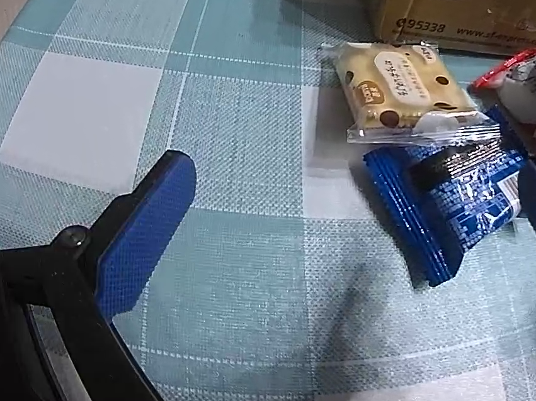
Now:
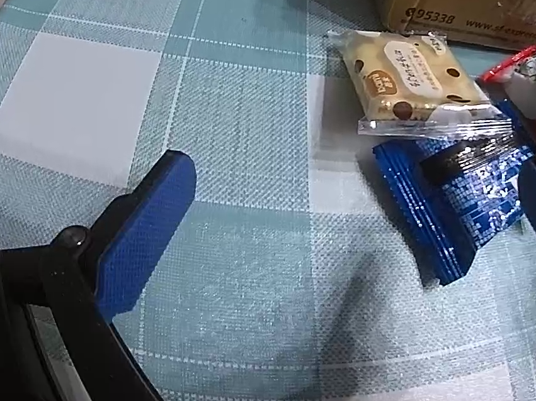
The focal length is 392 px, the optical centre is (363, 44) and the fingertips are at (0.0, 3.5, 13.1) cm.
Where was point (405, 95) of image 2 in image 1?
[392, 104]
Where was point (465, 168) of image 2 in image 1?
[453, 173]
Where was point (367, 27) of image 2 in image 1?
[360, 39]
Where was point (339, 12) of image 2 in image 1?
[333, 25]
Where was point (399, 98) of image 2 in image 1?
[386, 108]
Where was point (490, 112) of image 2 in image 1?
[477, 118]
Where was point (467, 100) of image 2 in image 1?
[454, 107]
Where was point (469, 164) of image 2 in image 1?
[456, 169]
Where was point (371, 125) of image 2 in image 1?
[359, 133]
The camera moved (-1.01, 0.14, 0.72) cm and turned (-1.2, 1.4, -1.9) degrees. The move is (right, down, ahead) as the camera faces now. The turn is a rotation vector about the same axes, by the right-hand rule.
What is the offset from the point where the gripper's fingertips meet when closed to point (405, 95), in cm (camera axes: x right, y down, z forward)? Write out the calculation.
Match in image 1: (392, 104)
Lens distortion: small
Corrected for the turn = (392, 104) rotated by (1.2, -1.4, 1.9) degrees = (380, 96)
Parallax in x = 380 - 405 = -25 px
Pixels from centre = 380 - 363 = 17 px
Depth = (focal length * move right - pixels from centre * move ahead) / parallax = (392 * (-1.01) - 17 * 0.72) / (-25) = (-395.92 - 12.24) / (-25) = -408.16 / (-25) = 16.3 cm
Right of the camera = (x - centre x) * depth / focal length = (405 - 363) * 16.3 / 392 = 1.7 cm
Down from the camera = (y - centre y) * depth / focal length = (95 - 44) * 16.3 / 392 = 2.1 cm
From the fingertips = (right, down, depth) - fingertips = (1.7, 2.1, 16.3) - (0.0, 3.5, 13.1) = (1.7, -1.4, 3.2) cm
Would the fingertips close on that exact spot? no
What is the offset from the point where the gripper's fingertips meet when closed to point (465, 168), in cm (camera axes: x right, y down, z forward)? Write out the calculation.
Match in image 1: (453, 173)
Lens distortion: small
Corrected for the turn = (453, 173) rotated by (1.2, -1.4, 1.9) degrees = (438, 166)
Parallax in x = 438 - 465 = -27 px
Pixels from centre = 438 - 363 = 75 px
Depth = (focal length * move right - pixels from centre * move ahead) / parallax = (392 * (-1.01) - 75 * 0.72) / (-27) = (-395.92 - 54) / (-27) = -449.92 / (-27) = 16.7 cm
Right of the camera ≈ 4.7 cm
Down from the camera ≈ 5.7 cm
From the fingertips = (right, down, depth) - fingertips = (4.7, 5.7, 16.7) - (0.0, 3.5, 13.1) = (4.7, 2.2, 3.6) cm
Would the fingertips close on that exact spot? no
